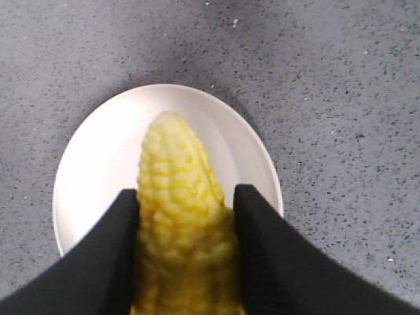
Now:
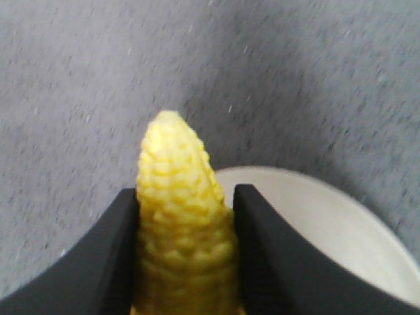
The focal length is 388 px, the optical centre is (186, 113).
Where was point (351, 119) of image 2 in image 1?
[191, 34]
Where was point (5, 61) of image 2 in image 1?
out of view
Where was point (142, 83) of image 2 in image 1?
[42, 57]
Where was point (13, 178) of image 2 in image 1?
out of view
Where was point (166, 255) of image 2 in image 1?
on the gripper
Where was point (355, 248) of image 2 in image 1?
[206, 120]
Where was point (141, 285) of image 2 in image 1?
on the gripper
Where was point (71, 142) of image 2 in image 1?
[5, 120]
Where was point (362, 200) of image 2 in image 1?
[210, 88]
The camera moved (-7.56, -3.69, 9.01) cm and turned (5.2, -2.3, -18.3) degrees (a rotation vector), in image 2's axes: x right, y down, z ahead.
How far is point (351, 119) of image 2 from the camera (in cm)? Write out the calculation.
In image 1: (191, 34)
Lens distortion: small
Corrected for the turn = (191, 34) rotated by (-5.2, 2.3, 18.3) degrees = (225, 77)
Shift in x = 225 − 351 = -126 px
Pixels from centre = 225 − 186 = 39 px
Depth = (focal length × move right − pixels from centre × move ahead) / shift = (388 × (-7.56) − 39 × 9.01) / (-126) = (-2933.28 − 351.39) / (-126) = -3284.67 / (-126) = 26.1 cm
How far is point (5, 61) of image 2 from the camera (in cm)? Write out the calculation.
In image 1: out of view, so can't triangulate
Depth ≈ 37.2 cm
